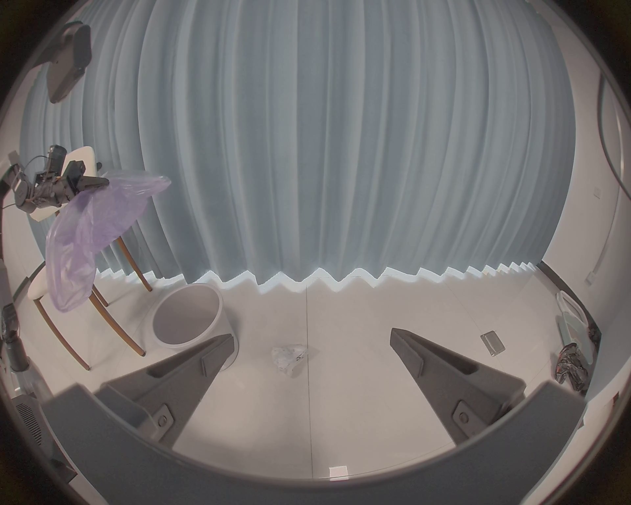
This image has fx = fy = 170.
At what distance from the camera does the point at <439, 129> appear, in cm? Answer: 43.5 cm.
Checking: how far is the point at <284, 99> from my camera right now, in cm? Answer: 40.7 cm.
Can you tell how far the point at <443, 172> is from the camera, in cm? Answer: 52.5 cm.
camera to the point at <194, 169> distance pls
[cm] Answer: 50.4 cm.
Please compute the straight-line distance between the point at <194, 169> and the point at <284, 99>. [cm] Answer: 39.5 cm.
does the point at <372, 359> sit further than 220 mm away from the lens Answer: Yes.
